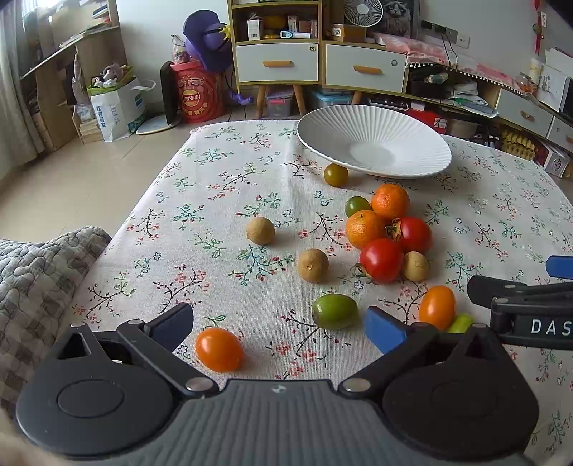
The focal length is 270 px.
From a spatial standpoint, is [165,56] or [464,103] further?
[165,56]

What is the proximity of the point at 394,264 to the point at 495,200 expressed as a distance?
25.0 cm

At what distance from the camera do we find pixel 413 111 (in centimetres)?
102.8

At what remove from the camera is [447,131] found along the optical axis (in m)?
1.067

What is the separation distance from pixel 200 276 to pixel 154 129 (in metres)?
1.306

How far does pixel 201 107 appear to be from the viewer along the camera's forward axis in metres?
1.175

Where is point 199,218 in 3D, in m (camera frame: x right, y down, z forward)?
(-0.086, -0.029, 0.279)

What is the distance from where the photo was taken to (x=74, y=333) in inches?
2.87

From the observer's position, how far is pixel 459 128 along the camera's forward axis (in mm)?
1037

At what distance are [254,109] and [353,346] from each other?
131.5 centimetres

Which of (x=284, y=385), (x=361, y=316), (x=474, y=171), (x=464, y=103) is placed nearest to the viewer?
(x=284, y=385)

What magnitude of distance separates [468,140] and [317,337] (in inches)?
57.72

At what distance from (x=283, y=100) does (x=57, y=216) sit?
1152mm

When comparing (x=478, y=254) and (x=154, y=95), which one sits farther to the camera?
(x=154, y=95)

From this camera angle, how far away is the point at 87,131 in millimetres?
1239

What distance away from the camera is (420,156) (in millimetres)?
309

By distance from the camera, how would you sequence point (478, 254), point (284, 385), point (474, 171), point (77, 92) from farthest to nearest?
point (77, 92)
point (474, 171)
point (478, 254)
point (284, 385)

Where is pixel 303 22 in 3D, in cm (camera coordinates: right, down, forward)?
(11.4, -100.5, 89.1)

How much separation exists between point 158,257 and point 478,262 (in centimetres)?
32.3

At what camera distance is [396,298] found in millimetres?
204

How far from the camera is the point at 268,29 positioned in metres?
0.910

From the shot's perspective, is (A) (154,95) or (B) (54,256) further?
(A) (154,95)

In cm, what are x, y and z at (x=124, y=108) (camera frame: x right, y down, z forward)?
(-83.0, -74.0, 112.6)
